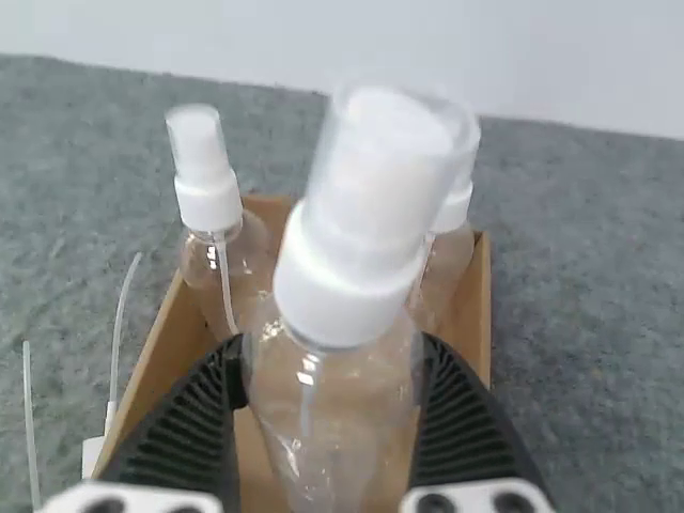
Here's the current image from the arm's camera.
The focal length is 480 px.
Of the spot at (86, 300) and the spot at (375, 56), which lies nearer to the camera? Tell me briefly.
Answer: Pretty sure it's the spot at (86, 300).
How much more distant from the viewpoint is the spot at (140, 320) than the spot at (139, 462)? No need to be exact. Tell me briefly.
Answer: Something like 30 cm.
Quick one: depth of the spot at (667, 378)? No need to be exact. Tell me briefly.
Answer: It's 36 cm away.
Find the distance between the spot at (286, 42) and the camera. No need to be exact. Tell me briefly.
Answer: About 52 cm.
What distance separates the spot at (410, 36) from the camera? No need to be exact. Tell me briefly.
Answer: It's roughly 50 cm from the lens.
